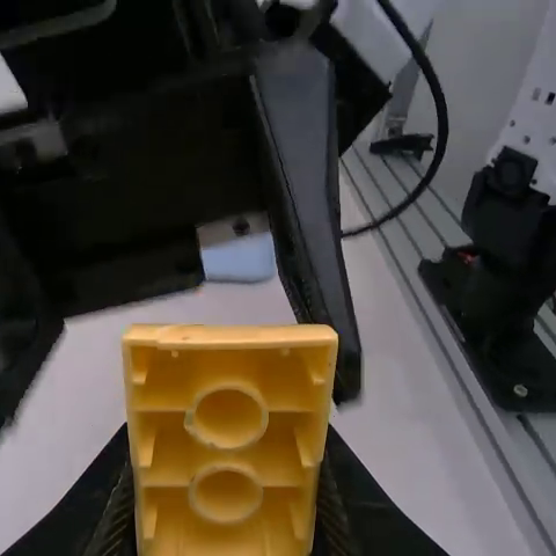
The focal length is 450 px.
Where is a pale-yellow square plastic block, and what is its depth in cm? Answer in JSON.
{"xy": [228, 402], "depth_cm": 7.3}
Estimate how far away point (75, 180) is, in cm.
12.6
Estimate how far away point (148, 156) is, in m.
0.123
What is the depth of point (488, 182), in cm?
35.4
